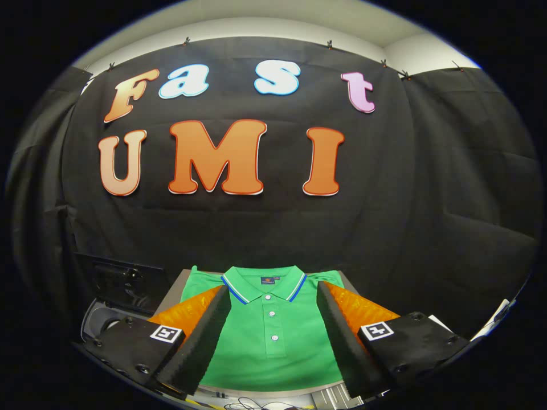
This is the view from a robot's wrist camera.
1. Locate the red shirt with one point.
can't see any red shirt
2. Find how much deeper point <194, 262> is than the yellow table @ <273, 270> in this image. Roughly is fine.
no yellow table in this image
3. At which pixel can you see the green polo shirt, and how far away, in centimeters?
<269, 342>, 20 cm
